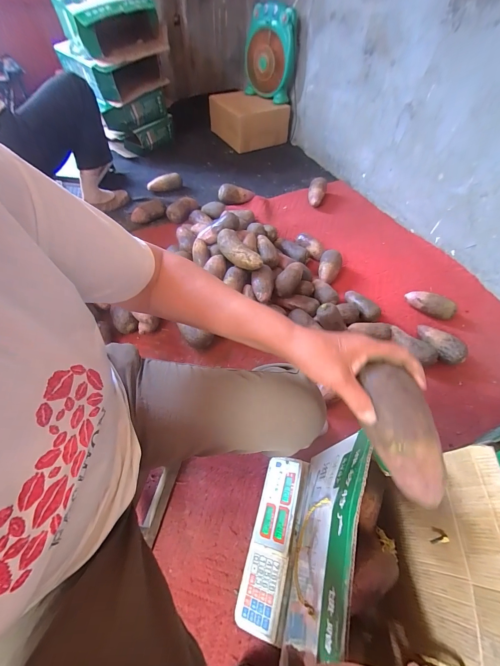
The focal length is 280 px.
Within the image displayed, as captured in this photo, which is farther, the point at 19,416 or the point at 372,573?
the point at 372,573

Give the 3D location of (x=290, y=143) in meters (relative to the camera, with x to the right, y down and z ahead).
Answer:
(0.227, -1.073, 1.598)

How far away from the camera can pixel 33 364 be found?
0.743 feet

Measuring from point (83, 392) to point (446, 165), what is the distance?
1376 millimetres

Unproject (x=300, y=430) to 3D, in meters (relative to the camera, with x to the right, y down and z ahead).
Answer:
(0.066, 0.127, 0.367)

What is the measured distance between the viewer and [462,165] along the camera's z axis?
1.014m

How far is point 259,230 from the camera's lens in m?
1.050

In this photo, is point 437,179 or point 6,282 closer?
point 6,282

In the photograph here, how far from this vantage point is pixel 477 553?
0.355 metres

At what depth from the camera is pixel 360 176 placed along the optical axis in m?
1.372

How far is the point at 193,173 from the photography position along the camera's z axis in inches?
55.53

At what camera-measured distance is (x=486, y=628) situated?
324 millimetres

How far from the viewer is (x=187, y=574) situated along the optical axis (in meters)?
0.608

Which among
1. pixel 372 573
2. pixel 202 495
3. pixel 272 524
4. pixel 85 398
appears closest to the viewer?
pixel 85 398

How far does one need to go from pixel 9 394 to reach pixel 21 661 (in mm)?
259

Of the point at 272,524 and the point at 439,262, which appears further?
the point at 439,262

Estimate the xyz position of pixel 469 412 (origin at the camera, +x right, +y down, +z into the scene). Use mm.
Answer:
(645, 234, 829)

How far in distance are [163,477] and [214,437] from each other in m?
0.395

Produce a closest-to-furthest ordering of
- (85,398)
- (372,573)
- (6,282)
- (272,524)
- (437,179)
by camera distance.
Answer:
(6,282), (85,398), (372,573), (272,524), (437,179)

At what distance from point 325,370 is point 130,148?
1.563 meters

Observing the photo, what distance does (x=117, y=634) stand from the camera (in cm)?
28.2

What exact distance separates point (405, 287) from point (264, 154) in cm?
107.1

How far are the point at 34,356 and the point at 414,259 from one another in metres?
1.343
